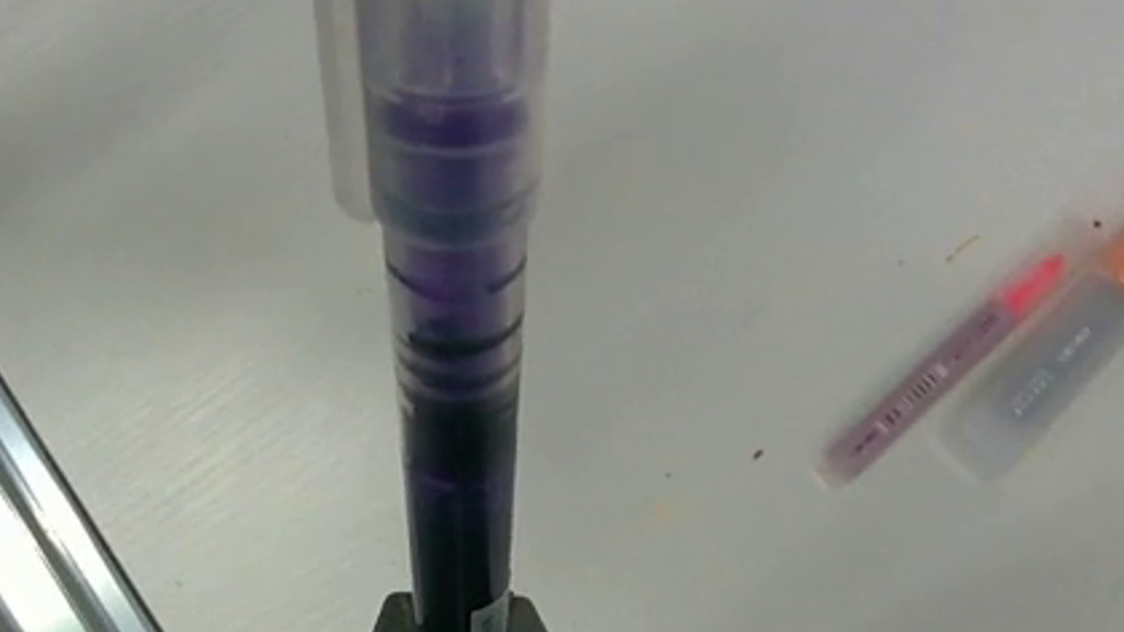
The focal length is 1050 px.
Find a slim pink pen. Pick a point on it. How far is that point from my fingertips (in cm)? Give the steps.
Where the fingertips would meet: pixel (465, 620), depth ≈ 14.9 cm
Slim pink pen: pixel (1023, 295), depth ≈ 34.2 cm
Forward = object depth − fingertip depth = 34.2 − 14.9 = 19.3 cm
Right of the fingertips ≈ 18.1 cm
Down from the fingertips ≈ -7.9 cm
Total distance = √(forward² + right² + down²) = √(19.3² + 18.1² + (-7.9)²) = 27.6 cm
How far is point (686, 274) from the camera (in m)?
0.356
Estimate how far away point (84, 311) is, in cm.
37.0
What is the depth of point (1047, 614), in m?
0.346
